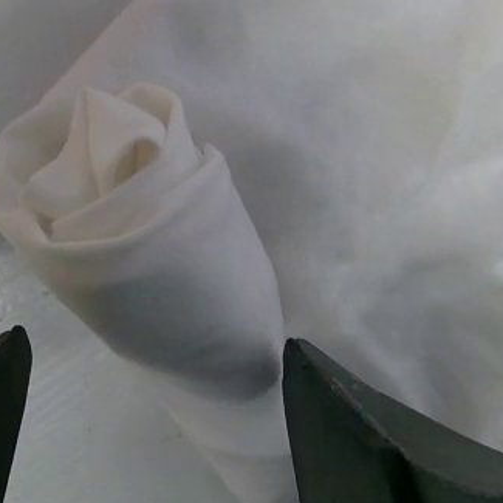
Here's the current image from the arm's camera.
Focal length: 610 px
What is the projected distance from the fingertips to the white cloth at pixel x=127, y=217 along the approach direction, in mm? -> 15
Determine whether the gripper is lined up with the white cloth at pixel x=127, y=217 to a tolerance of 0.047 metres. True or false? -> True.
